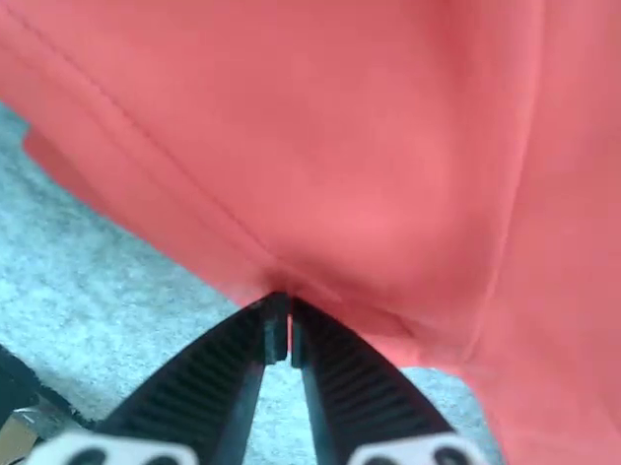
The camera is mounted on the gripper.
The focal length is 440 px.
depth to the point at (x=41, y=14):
0.09 meters
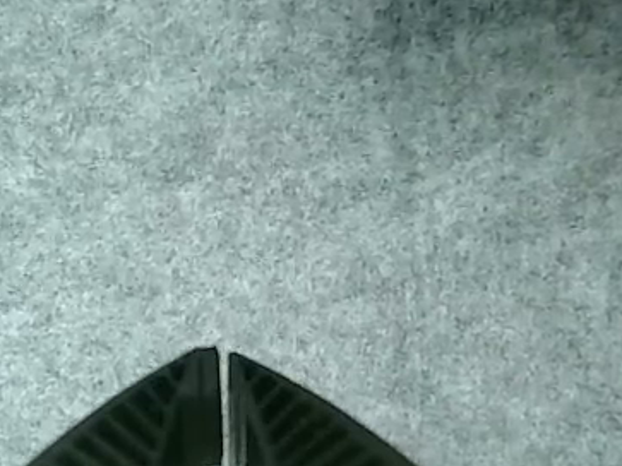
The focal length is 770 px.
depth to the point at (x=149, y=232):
0.22 meters
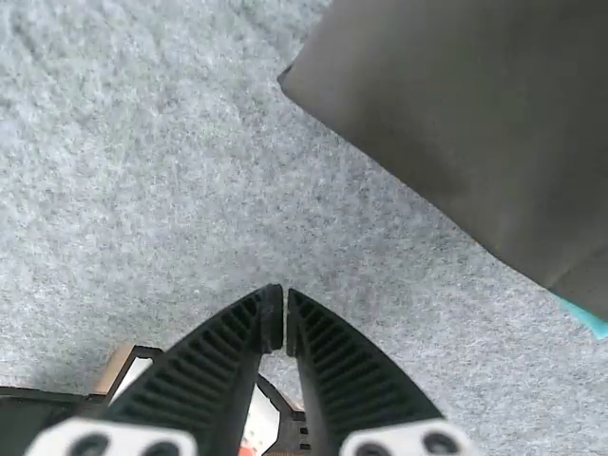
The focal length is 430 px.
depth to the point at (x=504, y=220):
0.14 meters
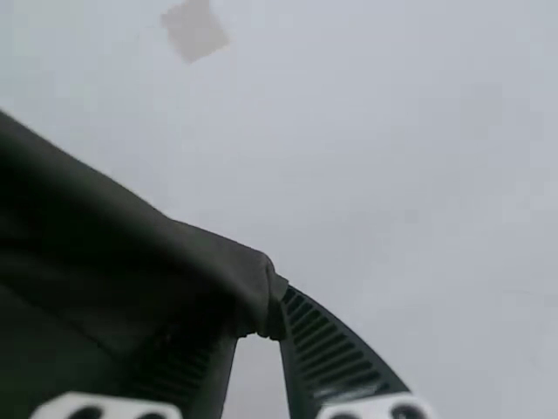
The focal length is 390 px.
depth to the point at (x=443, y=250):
0.48 meters
